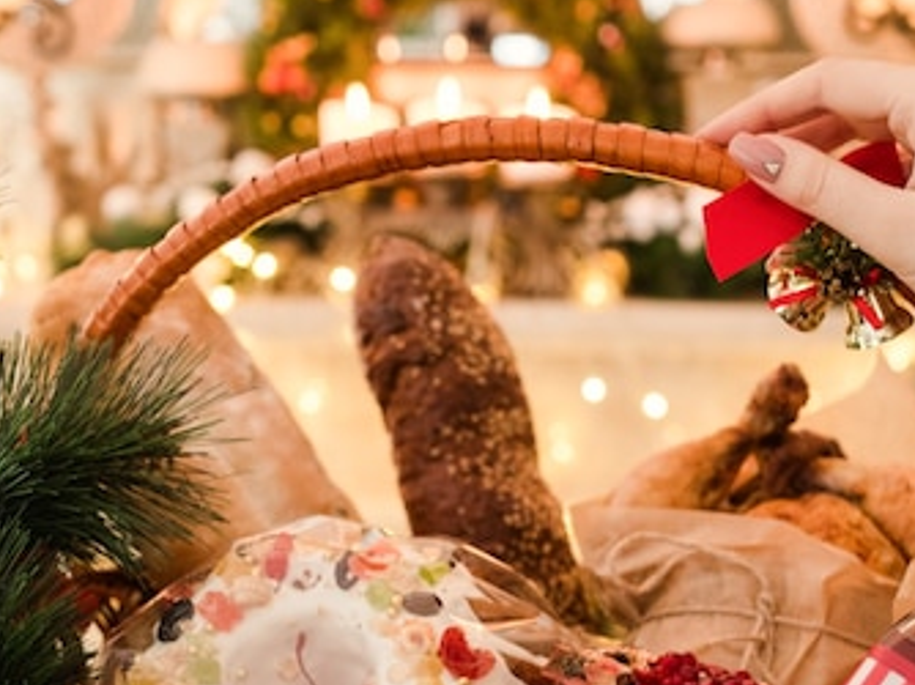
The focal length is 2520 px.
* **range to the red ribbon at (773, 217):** 0.98 meters
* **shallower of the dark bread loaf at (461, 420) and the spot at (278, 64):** The dark bread loaf at (461, 420)
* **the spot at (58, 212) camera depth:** 3.60 meters
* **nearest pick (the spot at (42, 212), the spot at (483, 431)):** The spot at (483, 431)
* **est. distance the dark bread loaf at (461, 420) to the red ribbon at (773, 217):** 0.32 meters
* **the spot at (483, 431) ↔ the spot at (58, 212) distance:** 2.46 meters
